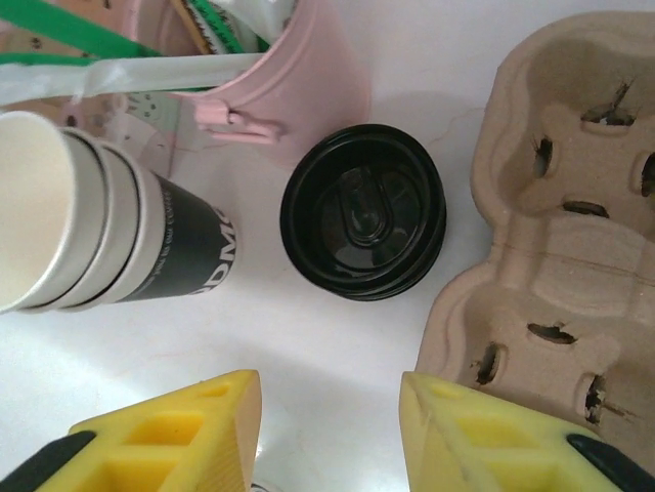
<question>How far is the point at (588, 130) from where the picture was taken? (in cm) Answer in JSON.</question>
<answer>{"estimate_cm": 20.0}</answer>
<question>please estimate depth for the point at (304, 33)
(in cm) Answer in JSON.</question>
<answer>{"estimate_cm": 18.0}</answer>
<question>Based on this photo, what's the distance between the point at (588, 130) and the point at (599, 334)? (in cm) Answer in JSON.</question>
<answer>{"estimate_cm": 10.0}</answer>
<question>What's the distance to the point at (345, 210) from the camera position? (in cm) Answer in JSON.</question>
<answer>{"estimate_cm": 23.0}</answer>
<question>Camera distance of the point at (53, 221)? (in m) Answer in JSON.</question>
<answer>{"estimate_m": 0.173}</answer>
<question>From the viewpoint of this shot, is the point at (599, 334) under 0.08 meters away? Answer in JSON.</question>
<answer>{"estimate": false}</answer>
